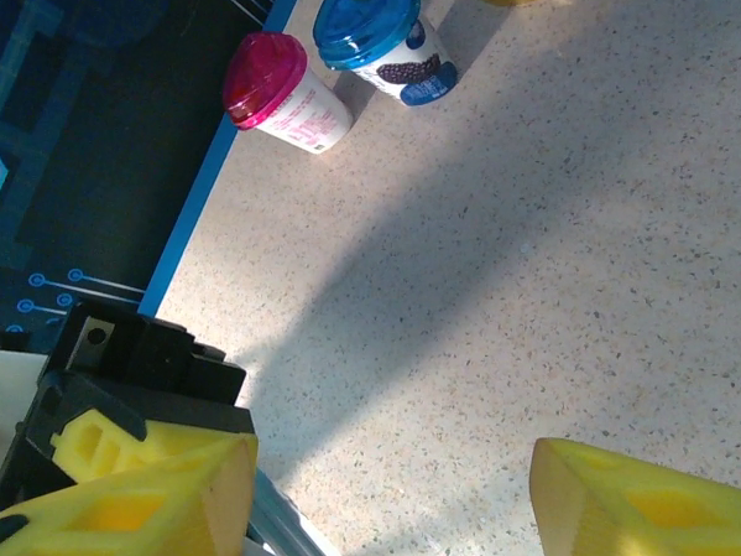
Relative to the gripper, the blue-lidded cup seen at (371, 31) is on the left.
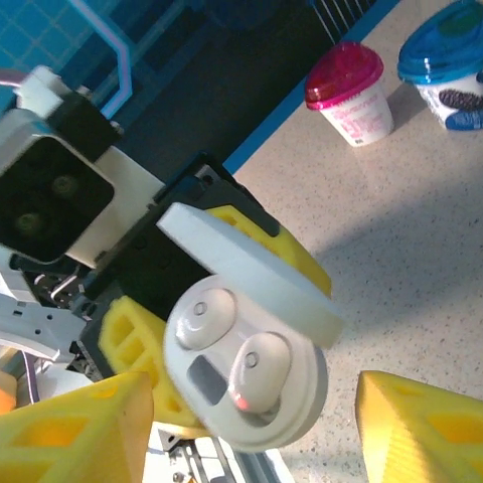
Relative to the gripper, the blue-lidded cup seen at (449, 57) is on the right.
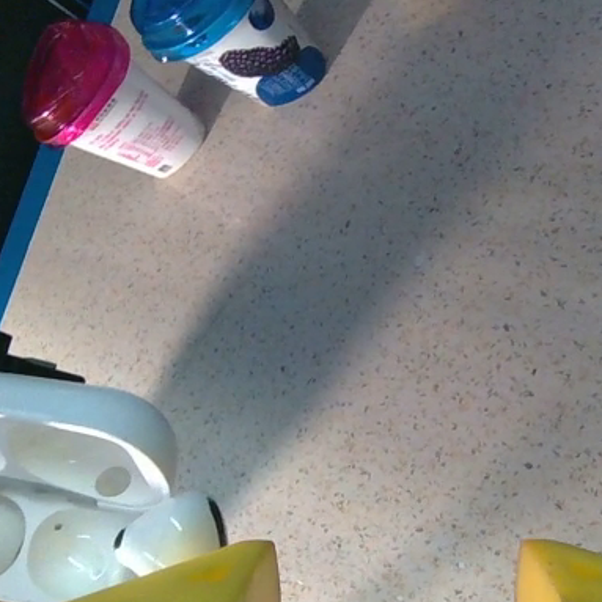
Relative to the gripper, the pink-lidded cup seen at (90, 99) is on the left.
